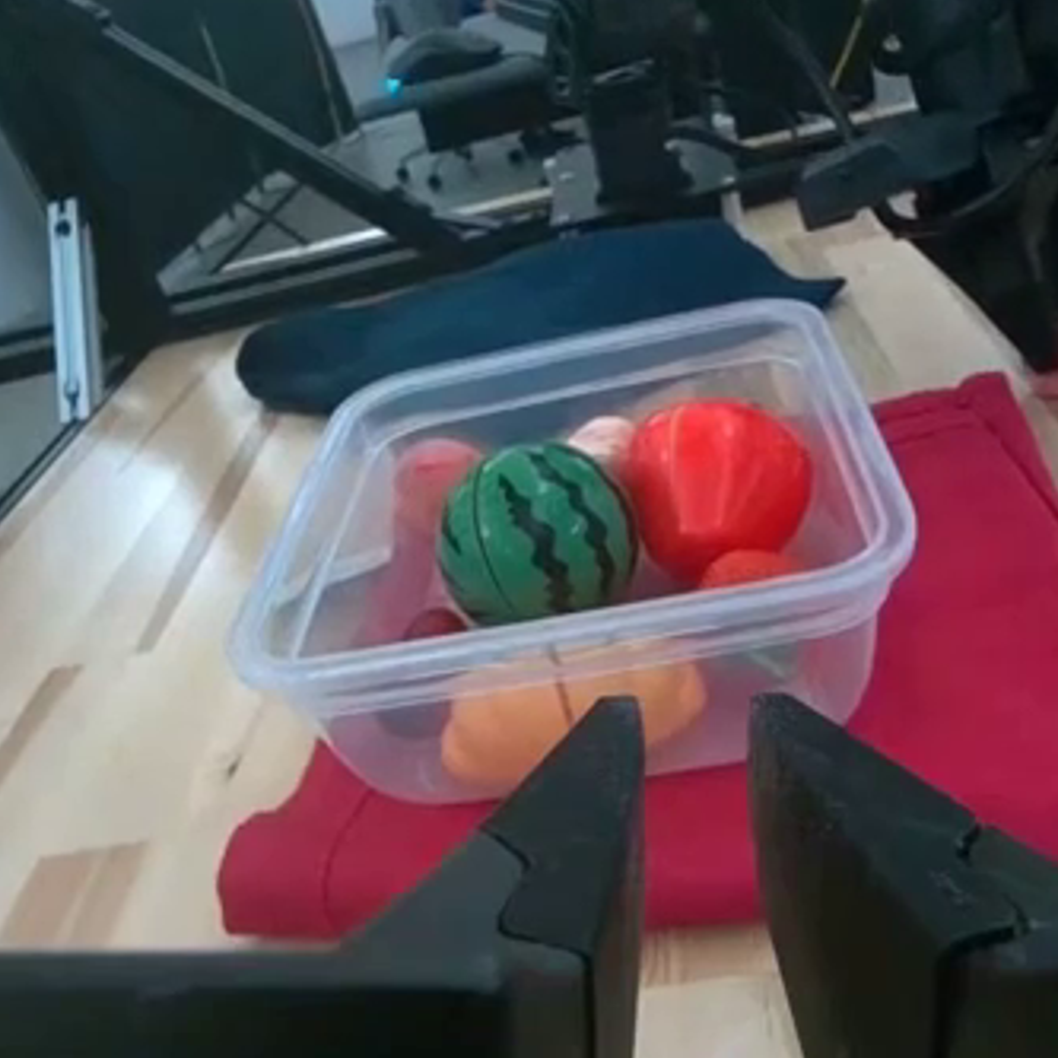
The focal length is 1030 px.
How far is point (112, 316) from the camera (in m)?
0.695
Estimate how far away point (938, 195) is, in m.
0.366
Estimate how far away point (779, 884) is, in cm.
9.2
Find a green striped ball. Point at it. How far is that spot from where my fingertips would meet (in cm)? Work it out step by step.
Where the fingertips would meet: pixel (694, 730), depth ≈ 10.9 cm
Green striped ball: pixel (538, 529), depth ≈ 29.9 cm
Ahead = object depth - fingertip depth = 29.9 - 10.9 = 19.0 cm
Right of the fingertips ≈ -2.7 cm
Down from the fingertips ≈ -2.6 cm
Distance = √(ahead² + right² + down²) = √(19.0² + (-2.7)² + (-2.6)²) = 19.4 cm
